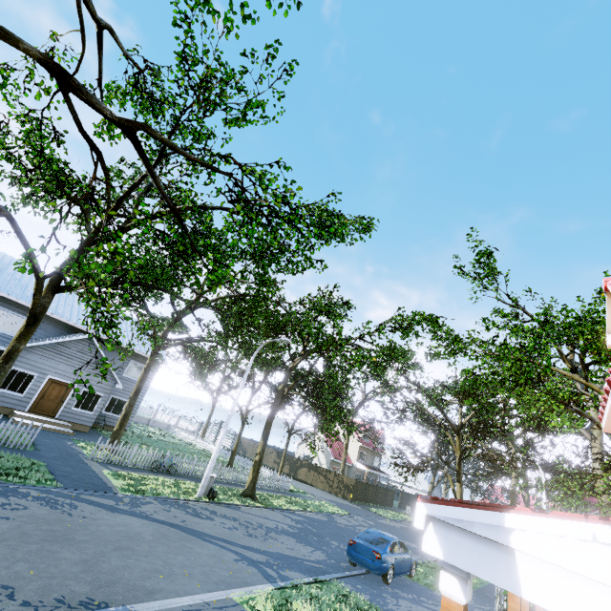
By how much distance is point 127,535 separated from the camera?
8930mm

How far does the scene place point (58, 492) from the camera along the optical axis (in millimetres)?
10375

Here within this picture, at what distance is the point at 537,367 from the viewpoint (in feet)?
38.0

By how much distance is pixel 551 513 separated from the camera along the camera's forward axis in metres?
1.81

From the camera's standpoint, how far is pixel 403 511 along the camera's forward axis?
4112 cm

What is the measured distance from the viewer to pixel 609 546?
1637 mm

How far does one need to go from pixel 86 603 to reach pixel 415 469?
17101 mm

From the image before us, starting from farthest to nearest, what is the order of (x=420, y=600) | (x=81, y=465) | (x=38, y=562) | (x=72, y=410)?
1. (x=72, y=410)
2. (x=81, y=465)
3. (x=420, y=600)
4. (x=38, y=562)

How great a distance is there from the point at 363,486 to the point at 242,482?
1933 cm

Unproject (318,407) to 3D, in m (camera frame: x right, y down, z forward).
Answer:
(0.84, 6.65, 19.98)

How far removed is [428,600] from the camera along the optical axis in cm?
1148

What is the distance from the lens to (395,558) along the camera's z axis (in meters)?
12.5

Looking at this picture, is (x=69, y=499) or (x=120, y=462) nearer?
(x=69, y=499)

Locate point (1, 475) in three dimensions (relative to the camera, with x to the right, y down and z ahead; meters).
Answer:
(-9.98, 5.60, 10.03)

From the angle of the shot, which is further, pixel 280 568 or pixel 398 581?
pixel 398 581

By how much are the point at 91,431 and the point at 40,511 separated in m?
15.6

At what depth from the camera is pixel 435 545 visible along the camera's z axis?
2.07 meters

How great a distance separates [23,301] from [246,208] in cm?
2161

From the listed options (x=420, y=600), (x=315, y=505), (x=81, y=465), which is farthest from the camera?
(x=315, y=505)

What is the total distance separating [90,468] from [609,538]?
1751 centimetres

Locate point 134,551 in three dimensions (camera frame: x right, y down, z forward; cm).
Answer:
(-459, 658, 818)

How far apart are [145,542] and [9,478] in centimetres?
517

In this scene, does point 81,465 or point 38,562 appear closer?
point 38,562
